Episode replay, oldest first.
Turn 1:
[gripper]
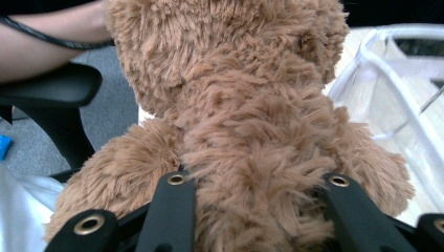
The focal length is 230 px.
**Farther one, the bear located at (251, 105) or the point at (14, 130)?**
The point at (14, 130)

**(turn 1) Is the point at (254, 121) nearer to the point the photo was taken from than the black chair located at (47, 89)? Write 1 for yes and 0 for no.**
1

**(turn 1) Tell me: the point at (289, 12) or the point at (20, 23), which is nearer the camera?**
The point at (289, 12)

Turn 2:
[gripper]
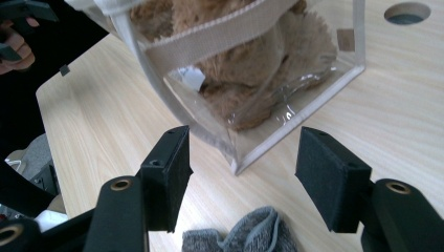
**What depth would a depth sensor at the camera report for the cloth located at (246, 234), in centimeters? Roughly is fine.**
About 19 cm

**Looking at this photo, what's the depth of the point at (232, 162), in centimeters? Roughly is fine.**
About 25 cm

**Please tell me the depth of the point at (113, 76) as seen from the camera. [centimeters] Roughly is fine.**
About 47 cm

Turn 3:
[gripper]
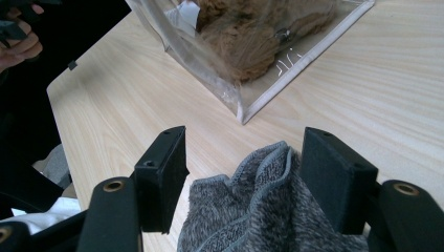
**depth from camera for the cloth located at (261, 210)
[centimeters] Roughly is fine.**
About 15 cm

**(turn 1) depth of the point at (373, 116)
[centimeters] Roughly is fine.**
About 42 cm

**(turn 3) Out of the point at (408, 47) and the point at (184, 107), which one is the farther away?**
The point at (184, 107)

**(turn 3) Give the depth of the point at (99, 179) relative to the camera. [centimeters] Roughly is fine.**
About 29 cm

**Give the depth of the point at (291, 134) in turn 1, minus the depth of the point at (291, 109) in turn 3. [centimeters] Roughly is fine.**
-14 cm

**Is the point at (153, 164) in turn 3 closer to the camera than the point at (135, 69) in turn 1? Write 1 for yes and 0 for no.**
1

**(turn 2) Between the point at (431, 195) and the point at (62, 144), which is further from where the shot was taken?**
The point at (62, 144)

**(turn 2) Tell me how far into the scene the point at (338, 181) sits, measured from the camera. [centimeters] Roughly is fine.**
About 7 cm

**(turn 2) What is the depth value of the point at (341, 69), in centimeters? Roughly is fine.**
About 28 cm

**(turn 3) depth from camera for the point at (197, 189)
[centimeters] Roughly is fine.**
About 20 cm

